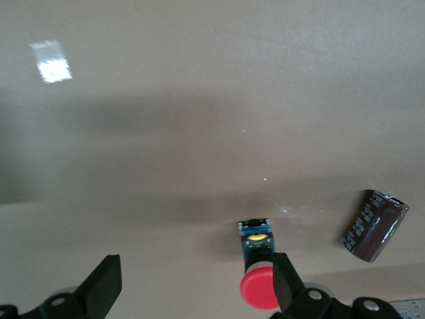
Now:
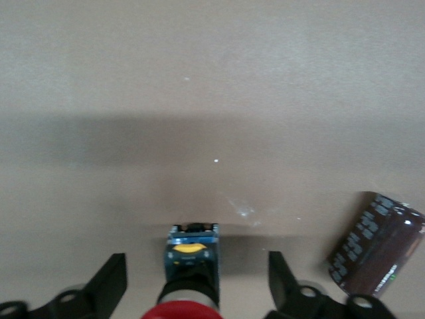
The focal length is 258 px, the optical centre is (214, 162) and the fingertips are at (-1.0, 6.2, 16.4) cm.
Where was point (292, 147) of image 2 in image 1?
[314, 166]
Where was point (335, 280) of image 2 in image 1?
[347, 248]
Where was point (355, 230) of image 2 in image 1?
[360, 216]
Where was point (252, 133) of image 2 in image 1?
[287, 159]
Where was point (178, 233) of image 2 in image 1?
[245, 227]
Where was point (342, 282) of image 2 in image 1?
[353, 249]
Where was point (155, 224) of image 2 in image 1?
[226, 221]
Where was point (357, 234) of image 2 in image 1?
[361, 219]
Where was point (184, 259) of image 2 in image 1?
[255, 244]
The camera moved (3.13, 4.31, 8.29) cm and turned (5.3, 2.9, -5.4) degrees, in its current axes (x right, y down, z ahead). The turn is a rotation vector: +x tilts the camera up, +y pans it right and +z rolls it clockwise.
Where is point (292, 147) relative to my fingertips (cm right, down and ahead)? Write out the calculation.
In image 1: (314, 166)
Lens distortion: small
With the camera's turn undone = (314, 166) rotated by (-5.3, -2.9, 5.4) degrees = (298, 198)
Disparity in y = 198 − 147 = 51 px
Pixels from centre = 198 − 162 = 36 px
Depth = (focal length × move down − pixels from centre × move ahead) / disparity = (258 × 4.31 − 36 × 8.29) / 51 = (1111.98 − 298.44) / 51 = 813.54 / 51 = 16.0 cm
Right of the camera = (x − centre x) × depth / focal length = (292 − 214) × 16.0 / 258 = 4.8 cm
Down from the camera = (y − centre y) × depth / focal length = (147 − 162) × 16.0 / 258 = -0.9 cm
Offset = (right, down, depth) − fingertips = (4.8, -0.9, 16.0) − (-1.0, 6.2, 16.4) = (5.8, -7.1, -0.4) cm
If I closed now, would that point be between the fingertips? no
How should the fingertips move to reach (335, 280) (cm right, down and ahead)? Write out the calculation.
In image 1: (347, 248)
Lens distortion: small
With the camera's turn undone = (347, 248) rotated by (-5.3, -2.9, 5.4) degrees = (326, 285)
Disparity in x = 326 − 335 = -9 px, too small to triangulate
Estimated depth ≈ 15.7 cm
Right of the camera = (x − centre x) × depth / focal length = (335 − 214) × 15.7 / 258 = 7.4 cm
Down from the camera = (y − centre y) × depth / focal length = (280 − 162) × 15.7 / 258 = 7.2 cm
Offset = (right, down, depth) − fingertips = (7.4, 7.2, 15.7) − (-1.0, 6.2, 16.4) = (8.4, 1.0, -0.7) cm
If I closed now, would that point be between the fingertips? no
